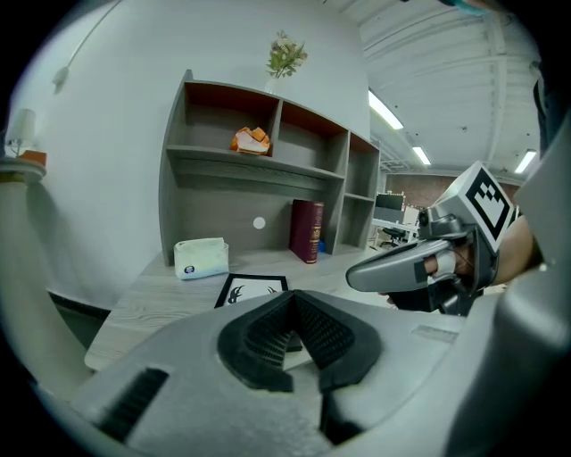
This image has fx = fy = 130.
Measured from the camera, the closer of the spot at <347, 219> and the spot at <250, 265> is the spot at <250, 265>.
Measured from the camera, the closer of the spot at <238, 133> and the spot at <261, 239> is the spot at <238, 133>.
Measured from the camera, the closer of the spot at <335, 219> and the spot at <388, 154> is the spot at <335, 219>.
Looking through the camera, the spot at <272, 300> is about 9.2 cm away.
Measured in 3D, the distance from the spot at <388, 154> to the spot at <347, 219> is 431.8 cm.
